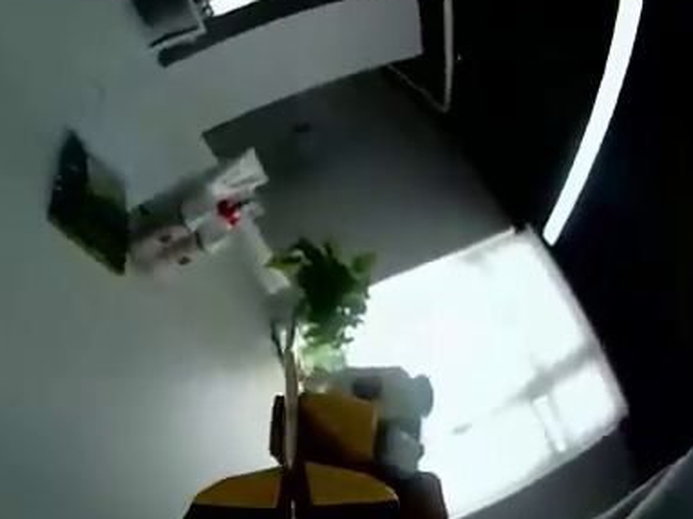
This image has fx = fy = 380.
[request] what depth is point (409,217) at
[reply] 310.3cm
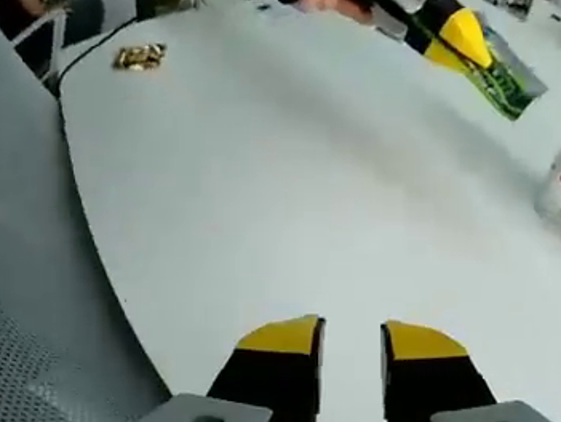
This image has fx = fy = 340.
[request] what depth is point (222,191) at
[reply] 24.3cm
